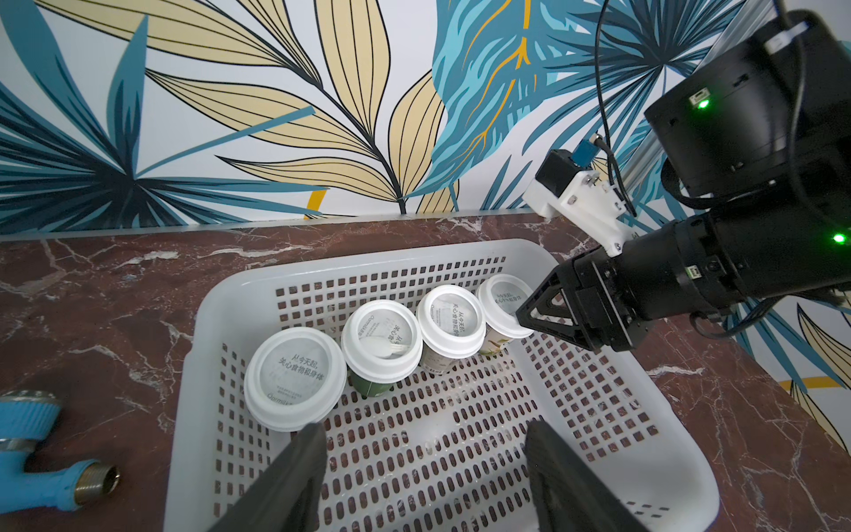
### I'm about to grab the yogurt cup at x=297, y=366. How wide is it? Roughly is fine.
About 69 mm, judging by the image.

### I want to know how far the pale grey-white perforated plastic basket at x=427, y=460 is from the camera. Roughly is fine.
I'd say 277 mm.

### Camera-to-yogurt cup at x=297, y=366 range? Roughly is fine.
Looks like 232 mm.

